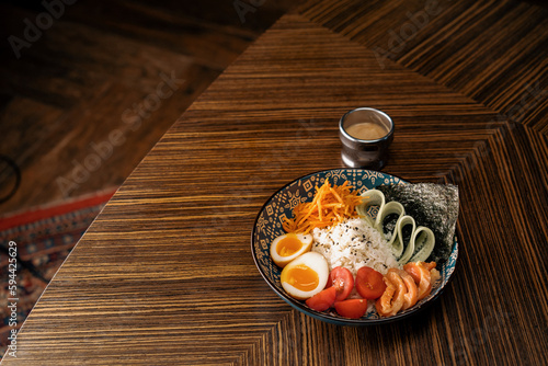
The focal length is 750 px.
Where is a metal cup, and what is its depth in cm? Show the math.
Position in the image: (365, 146)
Endpoints: (365, 107), (365, 167)
Size in the image = 167 − 107 = 60 px
True size ≈ 7.3 cm
Distance = focal length × true size ÷ size in the image = 750 × 7.3 ÷ 60 = 91.2 cm
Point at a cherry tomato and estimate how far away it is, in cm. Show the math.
Position in the image: (352, 308)
Endpoints: (335, 309), (366, 307)
Size in the image = √((366 − 335)² + (309 − 307)²) = 31 px
True size ≈ 3.2 cm
Distance = focal length × true size ÷ size in the image = 750 × 3.2 ÷ 31 = 77.4 cm
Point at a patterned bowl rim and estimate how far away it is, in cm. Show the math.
Position in the image: (326, 315)
Endpoints: (251, 231), (431, 304)
Size in the image = √((431 − 251)² + (304 − 231)²) = 194 px
True size ≈ 19.7 cm
Distance = focal length × true size ÷ size in the image = 750 × 19.7 ÷ 194 = 76.2 cm
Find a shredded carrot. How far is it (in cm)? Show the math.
Position in the image: (324, 208)
Endpoints: (284, 228), (356, 193)
Size in the image = √((356 − 284)² + (228 − 193)²) = 80 px
True size ≈ 9.2 cm
Distance = focal length × true size ÷ size in the image = 750 × 9.2 ÷ 80 = 86.2 cm
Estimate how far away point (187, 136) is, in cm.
99.9
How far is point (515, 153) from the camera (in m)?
0.956
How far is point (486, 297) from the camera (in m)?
0.818
